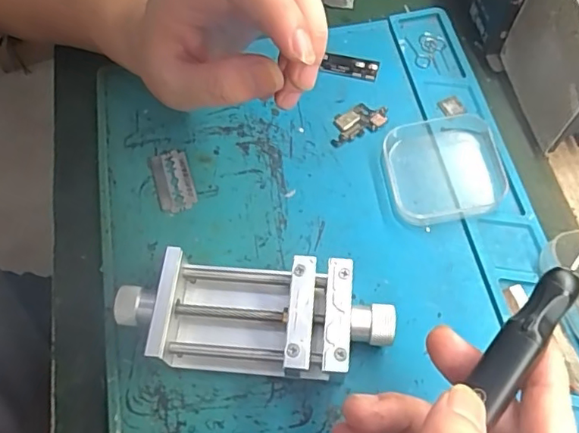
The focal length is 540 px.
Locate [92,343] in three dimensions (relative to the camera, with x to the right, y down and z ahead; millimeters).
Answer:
(-106, 68, 292)

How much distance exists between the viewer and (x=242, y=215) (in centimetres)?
32.3

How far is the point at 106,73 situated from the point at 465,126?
0.793 feet

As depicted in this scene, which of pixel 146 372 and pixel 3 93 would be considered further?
pixel 3 93

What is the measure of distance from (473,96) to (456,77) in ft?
0.06

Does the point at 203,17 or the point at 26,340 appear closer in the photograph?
the point at 203,17

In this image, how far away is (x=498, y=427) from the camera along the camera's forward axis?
0.662 feet

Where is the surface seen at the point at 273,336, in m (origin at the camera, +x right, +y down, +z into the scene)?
(-0.009, 0.063, 0.283)

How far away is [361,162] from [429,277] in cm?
8.2

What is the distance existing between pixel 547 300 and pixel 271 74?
5.65 inches

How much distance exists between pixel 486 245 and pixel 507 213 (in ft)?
0.08

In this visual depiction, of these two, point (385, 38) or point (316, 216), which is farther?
point (385, 38)

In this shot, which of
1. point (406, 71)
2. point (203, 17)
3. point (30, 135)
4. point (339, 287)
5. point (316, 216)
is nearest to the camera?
point (203, 17)

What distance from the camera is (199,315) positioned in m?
0.28

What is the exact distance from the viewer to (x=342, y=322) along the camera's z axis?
0.26m

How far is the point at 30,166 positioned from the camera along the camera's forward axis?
131.3 centimetres

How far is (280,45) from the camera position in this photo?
8.53 inches

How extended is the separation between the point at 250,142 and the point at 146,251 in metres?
0.10

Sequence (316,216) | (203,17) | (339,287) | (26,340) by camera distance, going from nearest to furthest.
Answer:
1. (203,17)
2. (339,287)
3. (316,216)
4. (26,340)

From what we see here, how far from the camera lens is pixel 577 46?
11.09 inches

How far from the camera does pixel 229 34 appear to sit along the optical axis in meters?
0.29

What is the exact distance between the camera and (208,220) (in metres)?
0.32

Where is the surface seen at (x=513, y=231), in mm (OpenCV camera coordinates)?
(128, 8, 310)
